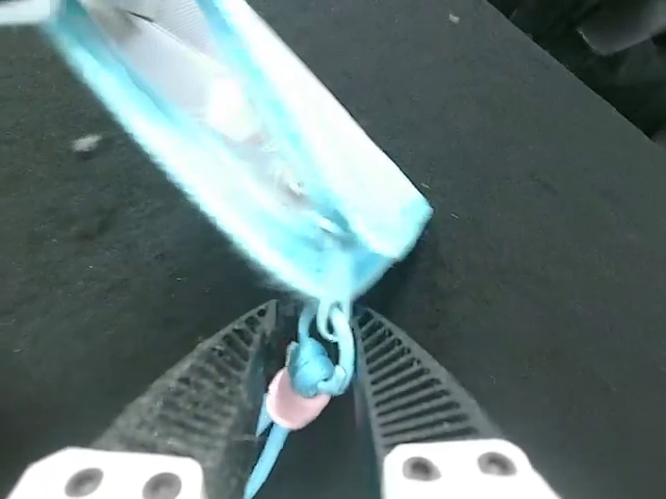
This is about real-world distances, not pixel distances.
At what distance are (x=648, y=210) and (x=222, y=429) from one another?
1.161ft

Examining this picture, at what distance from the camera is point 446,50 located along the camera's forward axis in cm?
35.8

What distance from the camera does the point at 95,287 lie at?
22.6cm

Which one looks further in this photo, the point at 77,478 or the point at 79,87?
the point at 79,87

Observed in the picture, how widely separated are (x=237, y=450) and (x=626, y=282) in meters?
0.297

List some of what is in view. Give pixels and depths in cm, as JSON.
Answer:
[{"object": "pink bead", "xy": [292, 399], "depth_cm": 12.7}]

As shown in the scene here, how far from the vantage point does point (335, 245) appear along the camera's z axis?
0.450 feet

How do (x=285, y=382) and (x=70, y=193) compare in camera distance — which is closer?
(x=285, y=382)

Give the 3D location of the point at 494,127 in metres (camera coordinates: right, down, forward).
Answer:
(0.119, -0.084, 0.335)

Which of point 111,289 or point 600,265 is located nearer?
point 111,289

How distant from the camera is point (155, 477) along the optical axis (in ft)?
0.237

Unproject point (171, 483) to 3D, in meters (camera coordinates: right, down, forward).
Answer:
(-0.024, 0.037, 0.074)

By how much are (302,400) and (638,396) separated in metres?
0.237

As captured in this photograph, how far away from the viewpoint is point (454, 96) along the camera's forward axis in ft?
1.113

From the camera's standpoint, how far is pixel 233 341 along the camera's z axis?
111 millimetres

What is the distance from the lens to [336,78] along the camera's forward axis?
1.052 feet

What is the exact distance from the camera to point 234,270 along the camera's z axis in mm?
245

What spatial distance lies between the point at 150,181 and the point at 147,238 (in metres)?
0.034
